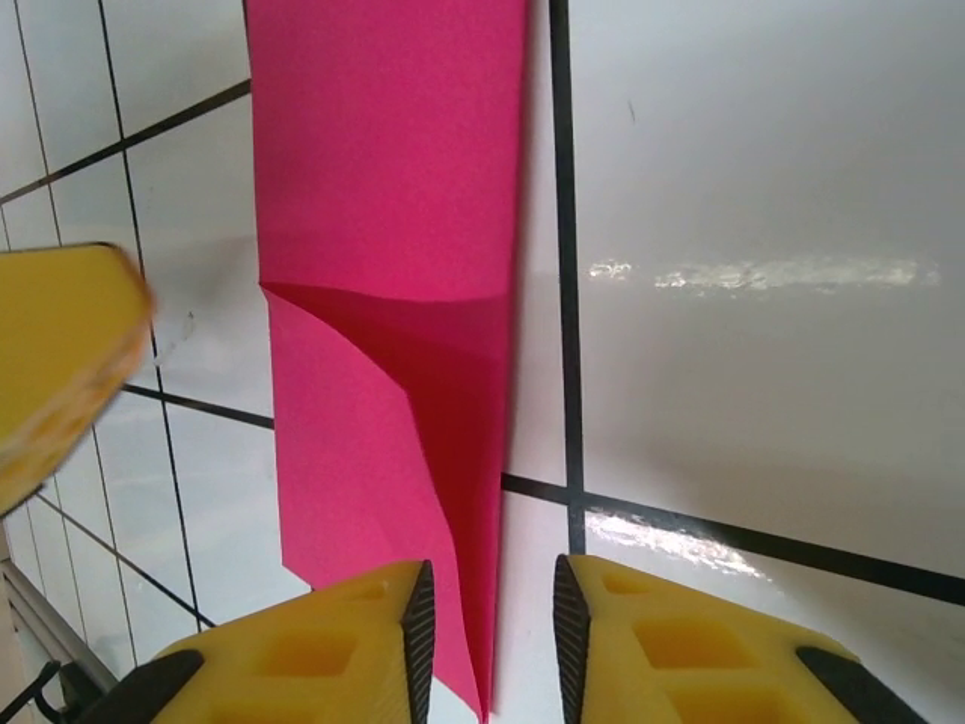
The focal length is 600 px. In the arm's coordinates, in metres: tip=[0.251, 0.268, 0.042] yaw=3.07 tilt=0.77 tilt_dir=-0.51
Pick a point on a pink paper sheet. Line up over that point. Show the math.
Pink paper sheet: at (389, 101)
Going straight down, the gripper lands at: (598, 523)
Gap right in the picture ≈ -0.051 m
Gap up in the picture ≈ 0.087 m
Picture right, in the arm's axes = (cos(yaw), sin(yaw)) = (cos(3.07), sin(3.07)) = (-0.997, 0.072)
Picture up, in the arm's axes = (-sin(yaw), cos(yaw)) = (-0.072, -0.997)
Move = gap right * picture right + gap up * picture up = -0.051 * (-0.997, 0.072) + 0.087 * (-0.072, -0.997) = (0.045, -0.090) m
New position = tip + move = (0.251, 0.268) + (0.045, -0.090) = (0.296, 0.178) m
Distance to move = sqrt(0.045^2 + (-0.090)^2) = 0.101 m
Lined up to begin with (within 0.02 m)? 0.101 >= 0.02, so no
